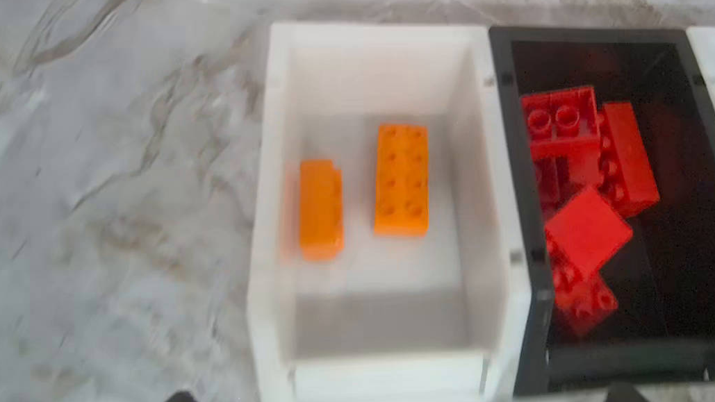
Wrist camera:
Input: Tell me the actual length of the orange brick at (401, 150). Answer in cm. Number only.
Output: 6.5
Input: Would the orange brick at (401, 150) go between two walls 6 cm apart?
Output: Yep
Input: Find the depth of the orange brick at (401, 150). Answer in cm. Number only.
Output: 28.9
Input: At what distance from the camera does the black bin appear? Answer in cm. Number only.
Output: 25.9
